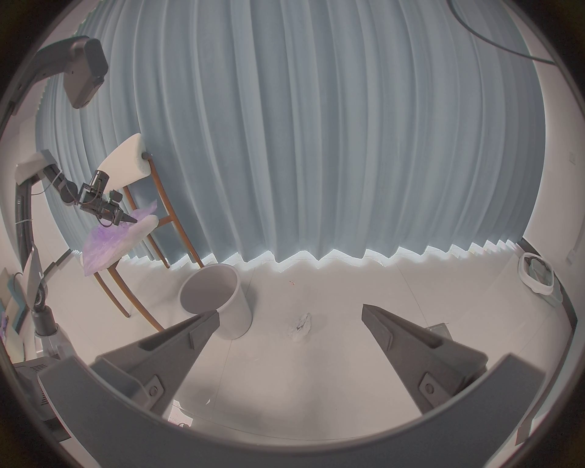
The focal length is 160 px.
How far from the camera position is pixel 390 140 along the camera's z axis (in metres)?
0.505

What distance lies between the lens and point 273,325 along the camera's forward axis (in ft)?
1.861

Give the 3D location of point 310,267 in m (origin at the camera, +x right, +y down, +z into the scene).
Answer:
(0.101, 0.175, 0.815)

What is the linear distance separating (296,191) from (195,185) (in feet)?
1.604

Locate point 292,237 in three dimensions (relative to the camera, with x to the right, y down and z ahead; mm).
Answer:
(7, 16, 835)

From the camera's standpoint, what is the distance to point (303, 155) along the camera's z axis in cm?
56.4

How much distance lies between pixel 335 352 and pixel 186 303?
0.576 metres

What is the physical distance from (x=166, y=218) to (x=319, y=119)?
0.792 meters

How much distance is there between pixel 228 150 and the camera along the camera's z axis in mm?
588

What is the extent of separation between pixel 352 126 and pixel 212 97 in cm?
55.1

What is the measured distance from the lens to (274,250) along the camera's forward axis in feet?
2.799

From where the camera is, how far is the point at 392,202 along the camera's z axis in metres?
0.662

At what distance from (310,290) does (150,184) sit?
0.962 metres

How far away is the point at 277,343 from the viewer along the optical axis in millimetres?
505

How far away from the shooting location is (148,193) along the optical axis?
62.4cm

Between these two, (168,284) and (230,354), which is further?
(168,284)

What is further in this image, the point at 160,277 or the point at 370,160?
the point at 160,277

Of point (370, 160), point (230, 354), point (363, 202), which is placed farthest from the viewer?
point (363, 202)

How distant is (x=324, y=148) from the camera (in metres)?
0.546

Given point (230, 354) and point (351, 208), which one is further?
point (351, 208)

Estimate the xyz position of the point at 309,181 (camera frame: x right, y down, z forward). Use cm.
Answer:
(7.4, -22.3, 63.3)

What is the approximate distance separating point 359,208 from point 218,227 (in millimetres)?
732

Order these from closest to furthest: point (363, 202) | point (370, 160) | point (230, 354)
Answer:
point (230, 354) < point (370, 160) < point (363, 202)
